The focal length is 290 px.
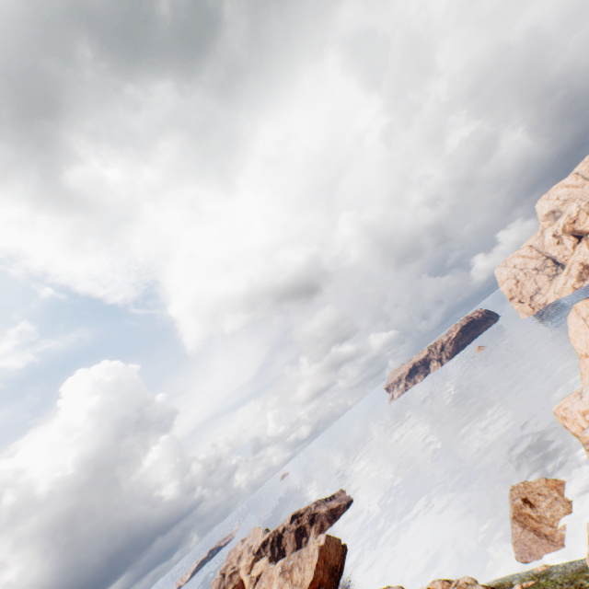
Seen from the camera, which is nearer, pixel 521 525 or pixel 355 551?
pixel 521 525

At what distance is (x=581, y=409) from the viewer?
1794cm

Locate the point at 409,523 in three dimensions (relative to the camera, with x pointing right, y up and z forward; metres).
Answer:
(25.22, -49.94, 64.31)

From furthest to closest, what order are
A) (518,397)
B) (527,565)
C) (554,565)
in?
(518,397) → (527,565) → (554,565)

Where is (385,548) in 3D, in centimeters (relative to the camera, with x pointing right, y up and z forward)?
(1932, -5425, 6278)

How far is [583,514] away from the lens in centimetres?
3741

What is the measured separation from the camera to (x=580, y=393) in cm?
1873

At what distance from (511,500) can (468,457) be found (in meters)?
27.0

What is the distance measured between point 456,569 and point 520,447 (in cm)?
2762

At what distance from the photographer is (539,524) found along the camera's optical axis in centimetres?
3984

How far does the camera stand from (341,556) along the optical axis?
68.5 m

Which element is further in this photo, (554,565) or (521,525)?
(521,525)

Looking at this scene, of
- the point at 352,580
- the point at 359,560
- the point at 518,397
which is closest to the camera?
the point at 352,580

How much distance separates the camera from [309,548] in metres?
72.0

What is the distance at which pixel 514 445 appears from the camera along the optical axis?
61.0m

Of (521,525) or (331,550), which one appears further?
(331,550)

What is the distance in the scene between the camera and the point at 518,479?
51.6 metres

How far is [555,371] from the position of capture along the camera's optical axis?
76.3m

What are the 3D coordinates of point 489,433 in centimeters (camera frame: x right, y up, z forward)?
(4837, -3465, 7319)

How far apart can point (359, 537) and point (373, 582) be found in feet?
68.4

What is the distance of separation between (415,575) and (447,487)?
21860 millimetres

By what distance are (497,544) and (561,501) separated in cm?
1100

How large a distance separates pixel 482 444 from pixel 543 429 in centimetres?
1605
